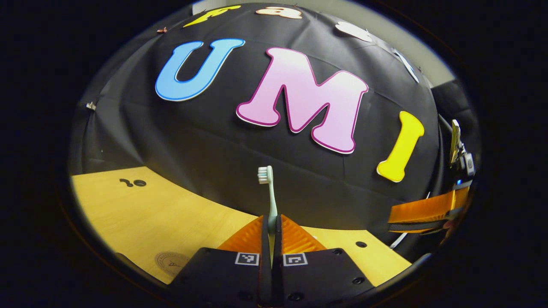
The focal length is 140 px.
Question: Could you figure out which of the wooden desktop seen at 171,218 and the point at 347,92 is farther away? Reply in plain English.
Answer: The point at 347,92 is farther.

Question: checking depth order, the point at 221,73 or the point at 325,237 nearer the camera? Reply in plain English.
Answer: I'd say the point at 221,73.

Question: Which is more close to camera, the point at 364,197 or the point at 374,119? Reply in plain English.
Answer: Closer: the point at 374,119

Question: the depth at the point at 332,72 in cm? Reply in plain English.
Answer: It's roughly 31.2 centimetres from the lens.

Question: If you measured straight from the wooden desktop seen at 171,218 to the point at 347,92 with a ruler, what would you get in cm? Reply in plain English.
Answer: They're about 64.5 centimetres apart.

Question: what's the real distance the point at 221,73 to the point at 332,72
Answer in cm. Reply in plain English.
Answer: About 33.3 centimetres apart.

